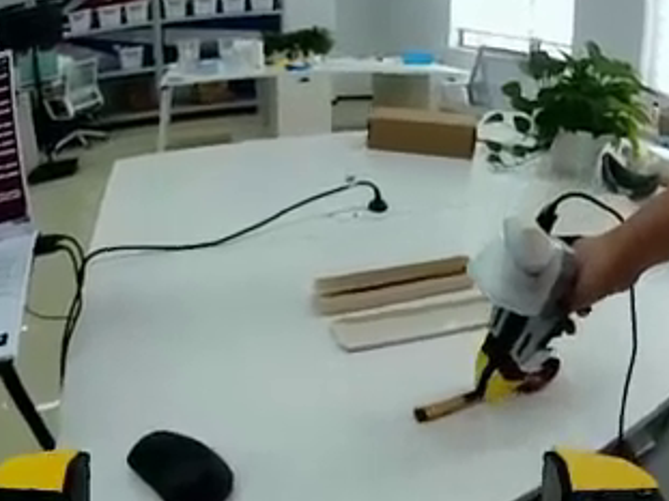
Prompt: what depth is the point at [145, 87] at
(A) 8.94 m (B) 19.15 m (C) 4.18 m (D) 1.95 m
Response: (C) 4.18 m

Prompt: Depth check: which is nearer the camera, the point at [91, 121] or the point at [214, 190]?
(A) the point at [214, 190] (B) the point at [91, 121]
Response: (A) the point at [214, 190]

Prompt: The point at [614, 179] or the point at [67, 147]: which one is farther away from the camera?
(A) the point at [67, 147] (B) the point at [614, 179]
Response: (A) the point at [67, 147]

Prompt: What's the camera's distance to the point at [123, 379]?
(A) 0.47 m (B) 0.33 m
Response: (A) 0.47 m

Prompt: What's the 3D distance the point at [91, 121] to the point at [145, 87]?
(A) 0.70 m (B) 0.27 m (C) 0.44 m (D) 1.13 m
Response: (A) 0.70 m

